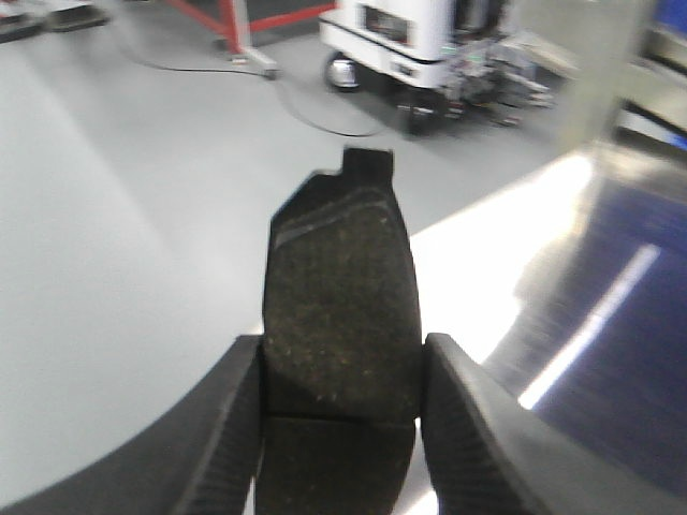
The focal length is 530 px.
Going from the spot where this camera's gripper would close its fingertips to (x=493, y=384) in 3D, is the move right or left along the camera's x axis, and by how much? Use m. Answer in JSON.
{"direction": "right", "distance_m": 0.027}

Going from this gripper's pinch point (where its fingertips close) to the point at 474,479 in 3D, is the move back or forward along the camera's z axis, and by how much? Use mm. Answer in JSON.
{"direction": "back", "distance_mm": 41}

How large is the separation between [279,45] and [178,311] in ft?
6.68

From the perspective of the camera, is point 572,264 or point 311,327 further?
point 572,264

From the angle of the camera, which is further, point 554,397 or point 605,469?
point 554,397

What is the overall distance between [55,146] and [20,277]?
2.689 ft

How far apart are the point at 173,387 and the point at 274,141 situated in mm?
1221

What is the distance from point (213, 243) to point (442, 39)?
45.63 inches

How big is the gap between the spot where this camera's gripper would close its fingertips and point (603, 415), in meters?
0.27

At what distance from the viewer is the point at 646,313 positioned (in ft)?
1.25

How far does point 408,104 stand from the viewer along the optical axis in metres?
2.25

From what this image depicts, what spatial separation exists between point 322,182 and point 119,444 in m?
1.30

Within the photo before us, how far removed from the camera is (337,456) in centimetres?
11.7

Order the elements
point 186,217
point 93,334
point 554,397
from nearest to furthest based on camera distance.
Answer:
1. point 554,397
2. point 93,334
3. point 186,217

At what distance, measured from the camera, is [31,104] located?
2.54 metres

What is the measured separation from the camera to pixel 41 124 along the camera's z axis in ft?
7.82

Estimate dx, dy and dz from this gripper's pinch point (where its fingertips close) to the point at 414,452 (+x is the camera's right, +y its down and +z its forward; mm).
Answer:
(43, 98, 201)

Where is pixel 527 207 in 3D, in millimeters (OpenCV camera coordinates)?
(165, -30, 476)

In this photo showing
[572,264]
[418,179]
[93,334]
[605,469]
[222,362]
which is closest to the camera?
[605,469]

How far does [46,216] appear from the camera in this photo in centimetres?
187.4

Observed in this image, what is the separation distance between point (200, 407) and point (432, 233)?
379mm

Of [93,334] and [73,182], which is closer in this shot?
[93,334]

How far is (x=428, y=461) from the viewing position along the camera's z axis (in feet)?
0.36

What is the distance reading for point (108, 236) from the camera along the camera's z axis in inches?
70.36

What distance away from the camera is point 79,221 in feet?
6.07

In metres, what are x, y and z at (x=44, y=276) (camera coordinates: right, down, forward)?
(-0.915, 0.110, 1.643)

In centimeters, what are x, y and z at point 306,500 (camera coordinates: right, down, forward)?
(-0.8, 5.8, 11.9)
